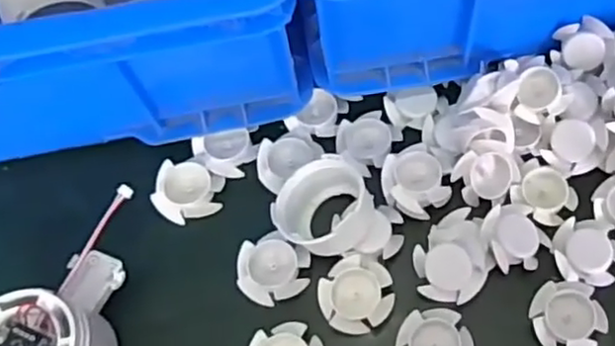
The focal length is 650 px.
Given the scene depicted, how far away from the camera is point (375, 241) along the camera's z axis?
375mm

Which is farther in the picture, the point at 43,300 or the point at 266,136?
the point at 266,136

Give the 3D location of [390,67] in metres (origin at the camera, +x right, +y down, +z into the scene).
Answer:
(0.052, -0.065, 0.395)

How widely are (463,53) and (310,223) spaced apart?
14.1cm

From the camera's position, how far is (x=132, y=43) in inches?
13.13

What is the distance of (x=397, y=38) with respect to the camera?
0.385 metres

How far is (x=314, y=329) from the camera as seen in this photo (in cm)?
36.9

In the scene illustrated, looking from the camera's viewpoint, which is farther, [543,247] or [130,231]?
[130,231]

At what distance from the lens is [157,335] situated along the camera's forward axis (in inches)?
15.03

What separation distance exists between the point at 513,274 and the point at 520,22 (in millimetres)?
159

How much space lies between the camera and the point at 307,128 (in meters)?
0.414

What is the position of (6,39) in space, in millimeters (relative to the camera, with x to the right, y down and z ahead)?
(-136, -63, 331)

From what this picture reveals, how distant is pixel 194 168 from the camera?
1.362ft

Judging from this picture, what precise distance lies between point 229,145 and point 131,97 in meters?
0.066

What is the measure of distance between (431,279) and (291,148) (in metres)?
0.120

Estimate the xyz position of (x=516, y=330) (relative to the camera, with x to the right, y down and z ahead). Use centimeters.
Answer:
(11.7, 8.8, 35.0)

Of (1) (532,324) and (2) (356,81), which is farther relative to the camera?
(2) (356,81)

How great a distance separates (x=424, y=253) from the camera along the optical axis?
364 mm

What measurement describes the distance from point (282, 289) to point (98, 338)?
9.8 centimetres

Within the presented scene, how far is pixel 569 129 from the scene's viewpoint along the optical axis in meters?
0.374

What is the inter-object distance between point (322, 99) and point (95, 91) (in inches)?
5.21
